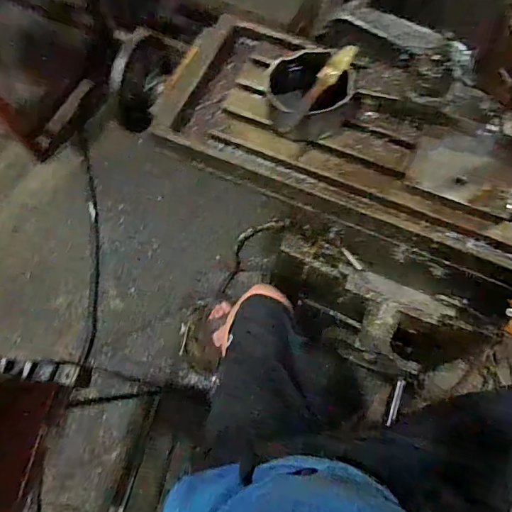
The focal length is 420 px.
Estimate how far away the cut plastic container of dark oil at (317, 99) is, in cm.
56.2
